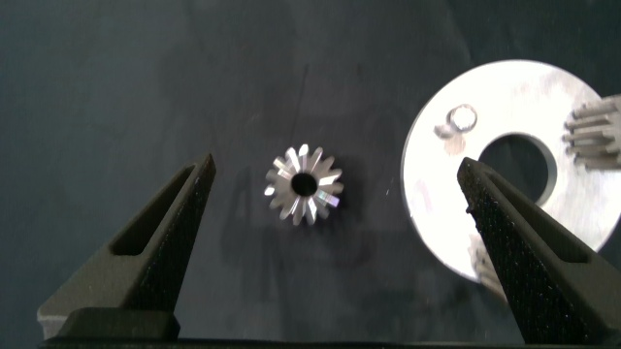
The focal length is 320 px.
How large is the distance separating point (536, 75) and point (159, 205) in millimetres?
217

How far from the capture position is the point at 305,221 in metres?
0.198

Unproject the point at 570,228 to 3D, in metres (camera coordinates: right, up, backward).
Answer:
(0.160, -0.033, -0.192)

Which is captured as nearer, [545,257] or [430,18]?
[545,257]

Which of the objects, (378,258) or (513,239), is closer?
(513,239)

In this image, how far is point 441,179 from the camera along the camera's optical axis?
0.190 m

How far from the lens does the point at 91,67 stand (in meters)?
0.194

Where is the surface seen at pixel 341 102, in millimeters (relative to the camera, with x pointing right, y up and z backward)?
(19, 45, -196)

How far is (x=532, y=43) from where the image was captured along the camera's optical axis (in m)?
0.198

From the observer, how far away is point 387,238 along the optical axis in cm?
19.9

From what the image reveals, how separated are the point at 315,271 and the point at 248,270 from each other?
0.042 meters

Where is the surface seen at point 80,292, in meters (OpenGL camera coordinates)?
(-0.048, -0.025, -0.065)

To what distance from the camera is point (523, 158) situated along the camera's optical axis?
0.198 metres

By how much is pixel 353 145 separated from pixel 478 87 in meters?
0.082

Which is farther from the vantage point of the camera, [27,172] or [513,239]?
[27,172]

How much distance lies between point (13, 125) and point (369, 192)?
22.6cm

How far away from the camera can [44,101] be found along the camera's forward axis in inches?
7.66

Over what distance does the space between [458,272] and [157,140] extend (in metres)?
0.207

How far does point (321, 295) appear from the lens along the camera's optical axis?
0.199 meters

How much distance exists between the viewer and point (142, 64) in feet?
0.638

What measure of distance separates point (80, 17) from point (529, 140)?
0.292m
